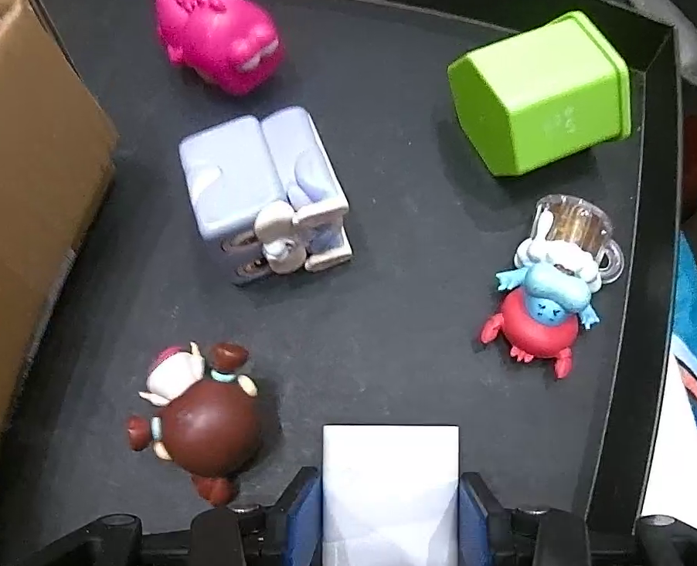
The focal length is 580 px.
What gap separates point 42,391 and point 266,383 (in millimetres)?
89

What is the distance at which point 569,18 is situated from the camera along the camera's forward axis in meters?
0.186

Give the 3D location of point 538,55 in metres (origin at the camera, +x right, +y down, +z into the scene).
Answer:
(0.063, -0.080, 0.180)

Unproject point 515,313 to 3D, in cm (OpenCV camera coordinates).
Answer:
(5.5, 1.0, 18.6)

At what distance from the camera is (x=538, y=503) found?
176 mm

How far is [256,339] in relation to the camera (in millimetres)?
198

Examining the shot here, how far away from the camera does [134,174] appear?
0.733ft

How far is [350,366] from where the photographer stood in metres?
0.194

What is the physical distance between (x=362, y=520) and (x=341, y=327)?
0.266ft

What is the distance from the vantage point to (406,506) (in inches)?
5.11

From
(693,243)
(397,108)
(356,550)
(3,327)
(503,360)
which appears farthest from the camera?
(693,243)

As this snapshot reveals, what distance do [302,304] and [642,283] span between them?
12.3cm

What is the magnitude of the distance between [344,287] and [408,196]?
4.3 centimetres

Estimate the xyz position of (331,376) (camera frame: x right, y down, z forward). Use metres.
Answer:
(-0.006, 0.031, 0.193)

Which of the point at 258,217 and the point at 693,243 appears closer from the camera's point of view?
the point at 258,217

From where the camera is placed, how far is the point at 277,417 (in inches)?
7.42

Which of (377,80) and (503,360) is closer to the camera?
(503,360)

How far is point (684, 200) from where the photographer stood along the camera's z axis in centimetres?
49.8

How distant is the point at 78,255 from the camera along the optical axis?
212mm

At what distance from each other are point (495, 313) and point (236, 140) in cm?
10.6

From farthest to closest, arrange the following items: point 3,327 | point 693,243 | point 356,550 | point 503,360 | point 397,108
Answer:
point 693,243, point 397,108, point 503,360, point 3,327, point 356,550

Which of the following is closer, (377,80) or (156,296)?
(156,296)

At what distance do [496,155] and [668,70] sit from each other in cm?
9.1
